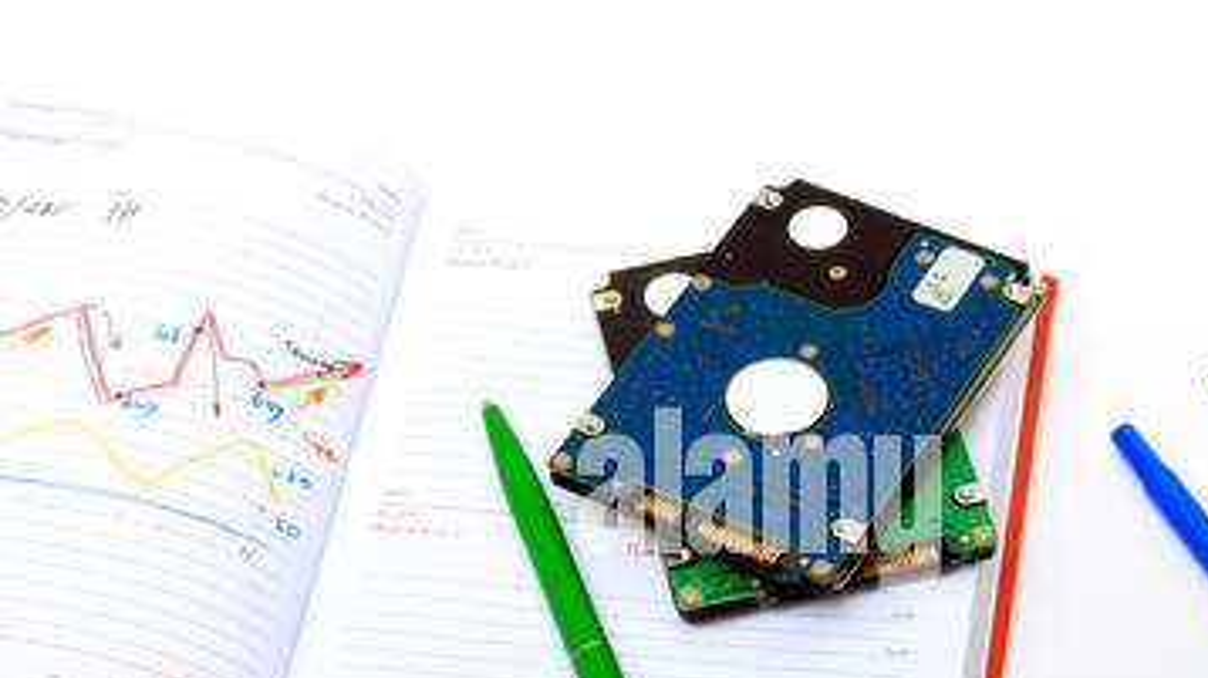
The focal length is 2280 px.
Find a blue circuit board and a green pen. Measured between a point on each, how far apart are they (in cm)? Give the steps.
Blue circuit board: at (862, 416), depth ≈ 55.4 cm
Green pen: at (592, 662), depth ≈ 53.3 cm
Offset in the image plane ≈ 8.7 cm
Depth offset = 55.4 − 53.3 = 2.1 cm
Straight-line distance = √(offset in the image plane² + depth offset²) = √(8.7² + 2.1²) = 8.9 cm
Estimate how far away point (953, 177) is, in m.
0.654
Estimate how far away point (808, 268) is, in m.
0.582
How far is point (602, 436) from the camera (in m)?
0.557
